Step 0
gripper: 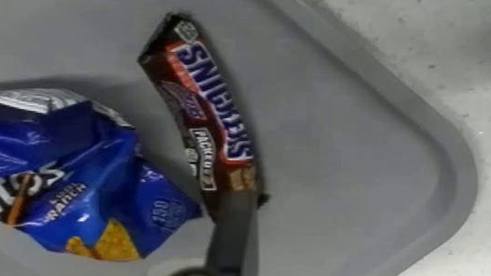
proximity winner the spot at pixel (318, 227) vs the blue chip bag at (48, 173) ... the blue chip bag at (48, 173)
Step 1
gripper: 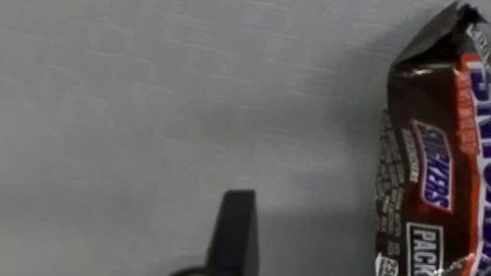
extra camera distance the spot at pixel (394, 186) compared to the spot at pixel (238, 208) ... 5 cm
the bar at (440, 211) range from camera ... 19 cm
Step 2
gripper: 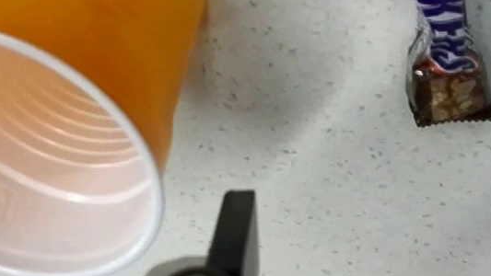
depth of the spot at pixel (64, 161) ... 25 cm
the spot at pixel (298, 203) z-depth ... 34 cm
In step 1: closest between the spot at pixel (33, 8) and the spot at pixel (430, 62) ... the spot at pixel (430, 62)
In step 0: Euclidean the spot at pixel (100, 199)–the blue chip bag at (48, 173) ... 3 cm
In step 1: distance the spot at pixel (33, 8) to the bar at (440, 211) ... 14 cm
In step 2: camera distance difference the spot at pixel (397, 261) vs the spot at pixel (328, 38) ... 8 cm
